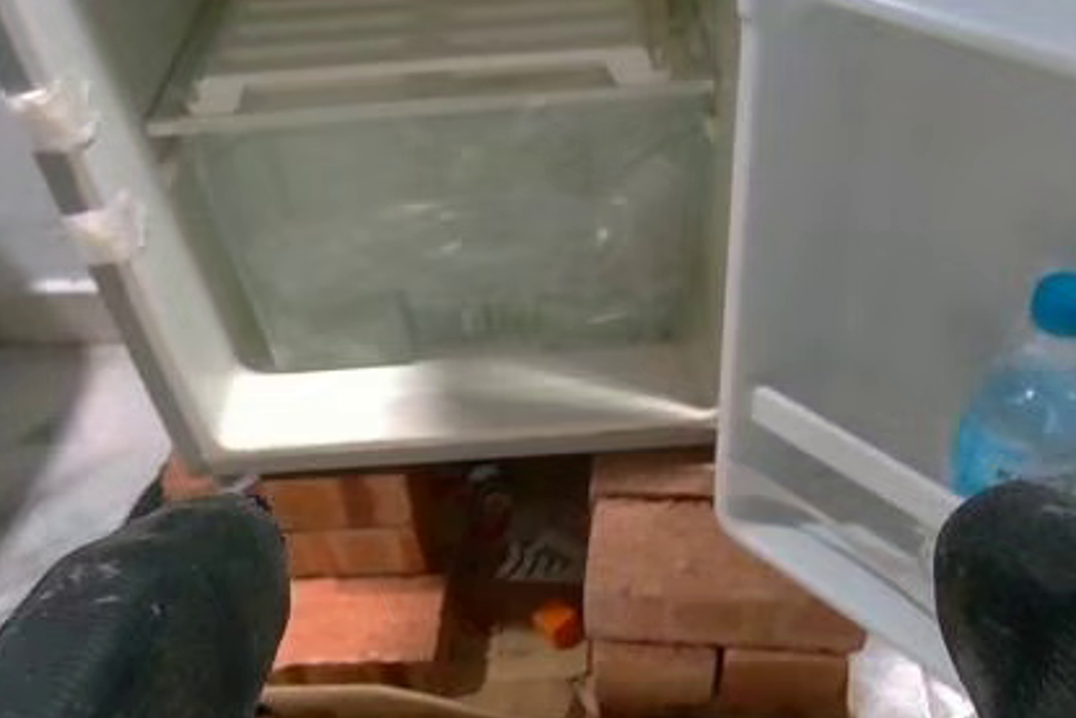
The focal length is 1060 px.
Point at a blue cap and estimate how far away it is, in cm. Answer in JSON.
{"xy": [1072, 299], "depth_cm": 42.9}
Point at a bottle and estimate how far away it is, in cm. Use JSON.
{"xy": [1038, 418], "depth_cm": 46.0}
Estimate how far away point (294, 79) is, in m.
0.664
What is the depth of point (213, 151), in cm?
70.4
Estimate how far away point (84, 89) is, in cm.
64.0
